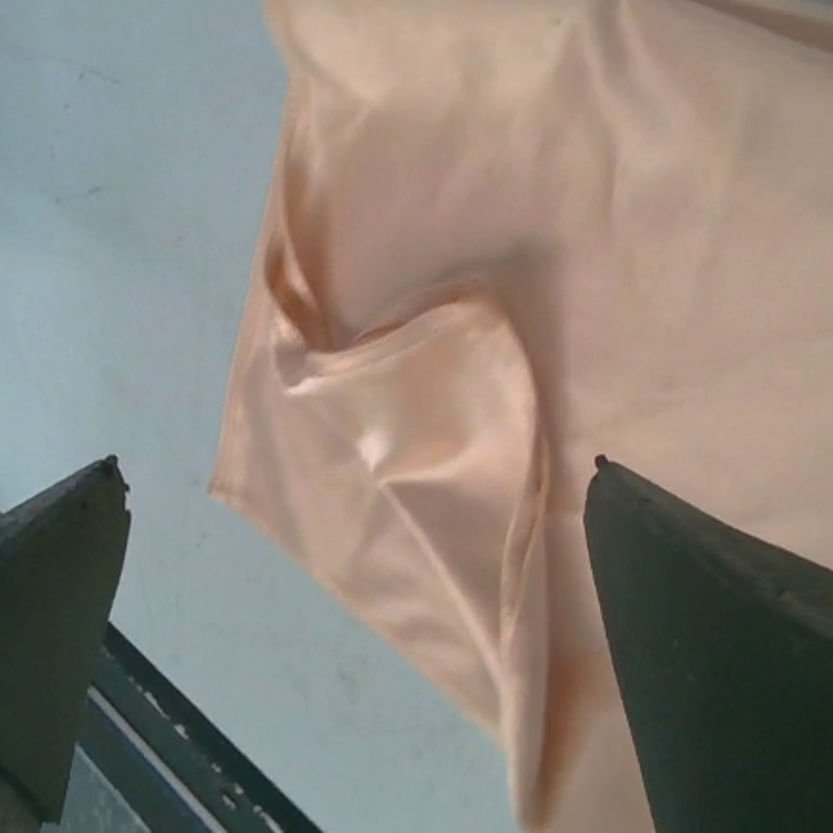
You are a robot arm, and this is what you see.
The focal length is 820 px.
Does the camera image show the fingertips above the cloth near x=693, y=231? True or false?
false
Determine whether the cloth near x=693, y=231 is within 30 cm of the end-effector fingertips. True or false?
true
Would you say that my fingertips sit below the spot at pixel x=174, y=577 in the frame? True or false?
false
